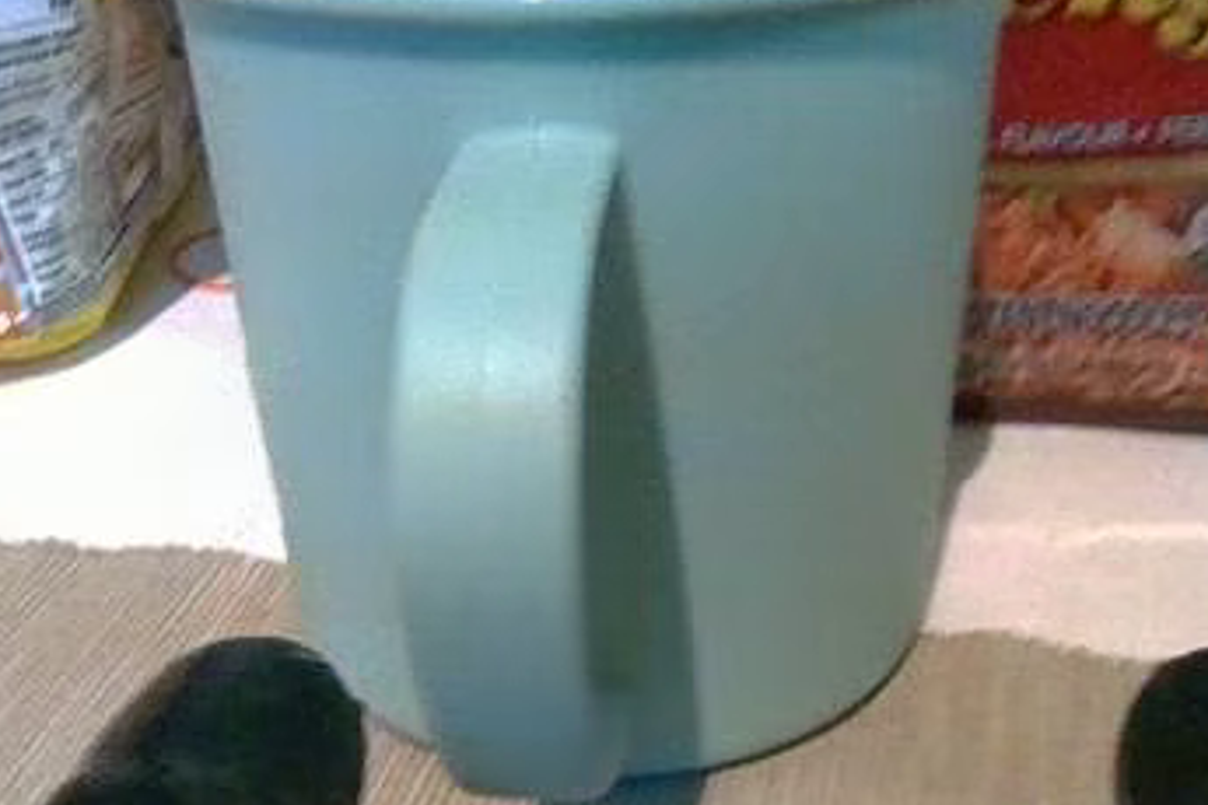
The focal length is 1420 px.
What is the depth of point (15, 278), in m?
0.227
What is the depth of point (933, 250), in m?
0.126
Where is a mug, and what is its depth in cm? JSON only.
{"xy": [586, 309], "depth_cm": 9.8}
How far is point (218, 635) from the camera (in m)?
0.172
